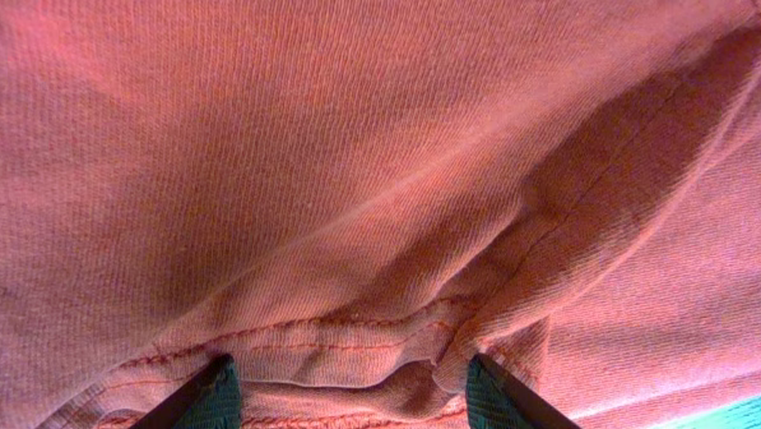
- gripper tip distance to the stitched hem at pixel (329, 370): 0.6 cm
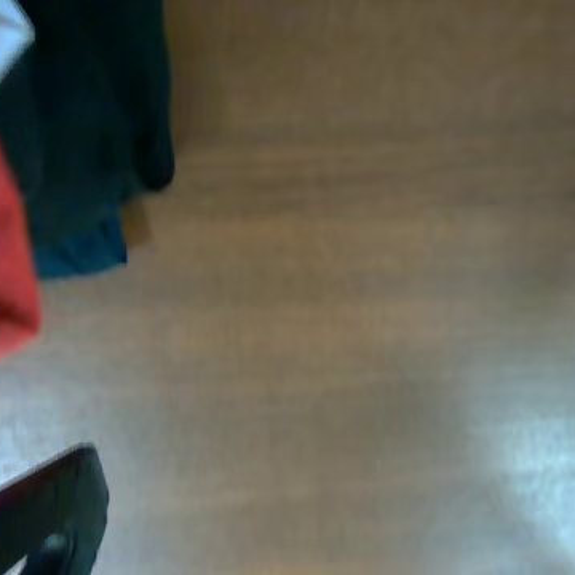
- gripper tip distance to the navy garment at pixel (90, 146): 18.2 cm
